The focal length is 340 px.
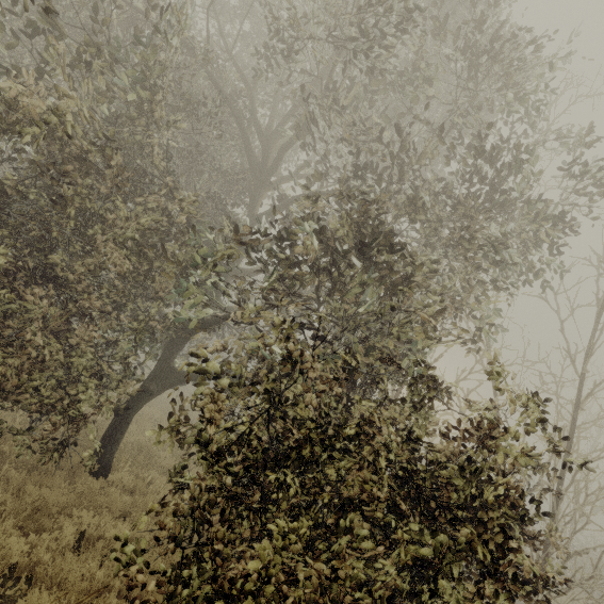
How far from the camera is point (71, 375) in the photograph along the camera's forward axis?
643 centimetres

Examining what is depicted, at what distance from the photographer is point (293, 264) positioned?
17.3ft

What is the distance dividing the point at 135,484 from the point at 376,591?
7099 mm

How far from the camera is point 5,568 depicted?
15.2 ft

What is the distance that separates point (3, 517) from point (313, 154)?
557 inches

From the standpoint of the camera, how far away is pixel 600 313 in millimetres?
6959

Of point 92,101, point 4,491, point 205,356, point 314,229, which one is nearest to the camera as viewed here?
point 205,356

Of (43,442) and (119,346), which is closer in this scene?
(43,442)

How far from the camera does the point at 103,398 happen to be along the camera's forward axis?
258 inches

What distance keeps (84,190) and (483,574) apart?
623 centimetres

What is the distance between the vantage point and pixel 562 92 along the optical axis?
9240mm

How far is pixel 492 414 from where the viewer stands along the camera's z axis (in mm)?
2460

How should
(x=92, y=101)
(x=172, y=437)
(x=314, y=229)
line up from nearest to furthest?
(x=314, y=229) → (x=172, y=437) → (x=92, y=101)

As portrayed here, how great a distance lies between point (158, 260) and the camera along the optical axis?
6602 millimetres

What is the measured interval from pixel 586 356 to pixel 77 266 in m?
9.71

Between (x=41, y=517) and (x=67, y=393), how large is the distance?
188 centimetres

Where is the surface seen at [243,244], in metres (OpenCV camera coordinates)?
(-0.76, -0.76, 4.51)

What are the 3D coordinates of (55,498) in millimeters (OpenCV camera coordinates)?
(-3978, 3179, 5715)

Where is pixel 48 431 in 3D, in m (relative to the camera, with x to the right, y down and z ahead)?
(-4.04, 2.08, 5.63)

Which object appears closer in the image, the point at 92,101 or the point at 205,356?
the point at 205,356

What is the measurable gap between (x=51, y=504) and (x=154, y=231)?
472 centimetres

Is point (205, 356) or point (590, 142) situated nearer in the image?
point (205, 356)

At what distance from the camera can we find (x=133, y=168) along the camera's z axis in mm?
6549
